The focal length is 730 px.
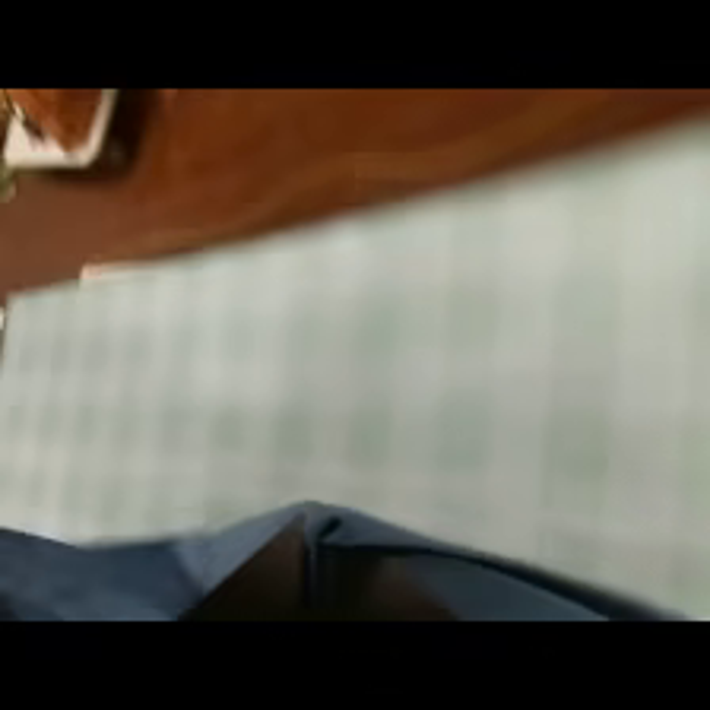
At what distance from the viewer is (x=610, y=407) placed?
40.3 cm

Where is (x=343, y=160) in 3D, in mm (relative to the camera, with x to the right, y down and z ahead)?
(27, -178, 550)

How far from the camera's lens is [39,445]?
803 mm

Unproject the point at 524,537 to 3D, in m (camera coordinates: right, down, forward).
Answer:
(0.128, 0.085, 0.430)

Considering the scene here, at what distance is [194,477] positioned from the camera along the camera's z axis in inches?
25.02

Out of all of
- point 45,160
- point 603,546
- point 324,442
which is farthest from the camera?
point 45,160

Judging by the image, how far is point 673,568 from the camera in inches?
14.79

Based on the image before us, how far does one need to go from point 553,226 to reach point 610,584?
0.206 m

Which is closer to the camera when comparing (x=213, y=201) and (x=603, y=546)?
(x=603, y=546)

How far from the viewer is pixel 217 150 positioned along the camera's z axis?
63.7 cm

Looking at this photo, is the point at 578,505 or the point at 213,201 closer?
the point at 578,505

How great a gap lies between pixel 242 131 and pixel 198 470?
293 mm

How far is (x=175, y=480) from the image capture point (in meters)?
0.653

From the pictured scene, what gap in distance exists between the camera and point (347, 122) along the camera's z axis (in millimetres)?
551

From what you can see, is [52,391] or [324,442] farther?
[52,391]

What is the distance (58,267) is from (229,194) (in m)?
0.273

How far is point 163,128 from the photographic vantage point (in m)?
0.683

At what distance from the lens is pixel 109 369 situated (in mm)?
741

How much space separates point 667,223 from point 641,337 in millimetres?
61

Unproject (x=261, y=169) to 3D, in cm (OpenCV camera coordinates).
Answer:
(-3.9, -18.7, 60.2)

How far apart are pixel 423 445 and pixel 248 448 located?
168 mm

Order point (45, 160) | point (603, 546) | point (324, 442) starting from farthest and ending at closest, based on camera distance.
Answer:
point (45, 160)
point (324, 442)
point (603, 546)

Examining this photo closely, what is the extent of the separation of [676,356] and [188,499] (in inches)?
16.06
